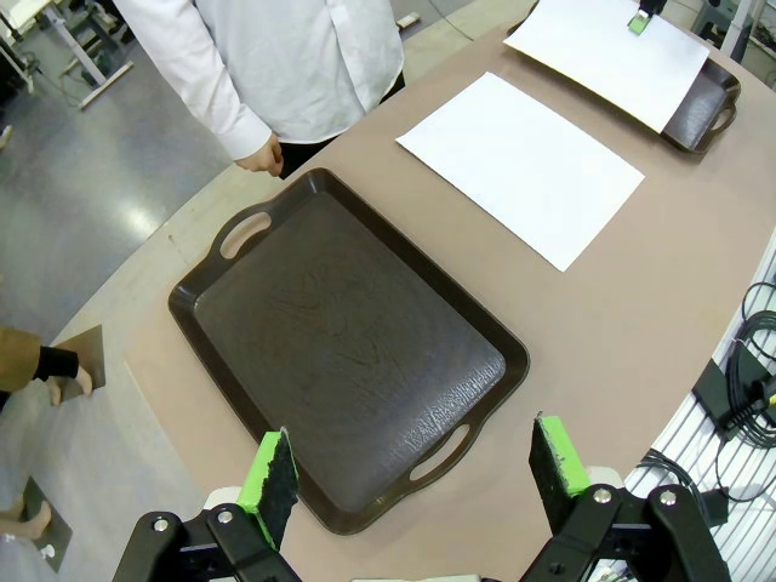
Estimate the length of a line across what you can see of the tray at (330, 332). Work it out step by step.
Real size ≈ 29.1 cm
Edge pixels: (254, 437), (423, 254)
Size in the image = sqrt((423 - 254)^2 + (437 - 254)^2) = 249 px
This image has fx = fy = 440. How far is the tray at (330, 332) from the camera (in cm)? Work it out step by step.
Depth = focal length * real size / size in the image = 440 * 29.1 / 249 = 51.4 cm
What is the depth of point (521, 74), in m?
0.64
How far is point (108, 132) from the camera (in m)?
2.11
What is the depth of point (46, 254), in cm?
184.1
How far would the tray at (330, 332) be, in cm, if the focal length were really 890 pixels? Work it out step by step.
Depth = focal length * real size / size in the image = 890 * 29.1 / 249 = 104.0 cm
